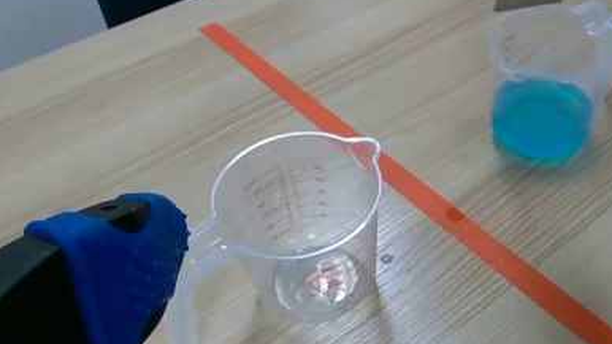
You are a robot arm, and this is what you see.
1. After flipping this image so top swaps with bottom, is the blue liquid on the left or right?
right
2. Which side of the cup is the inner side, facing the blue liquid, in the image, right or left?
right
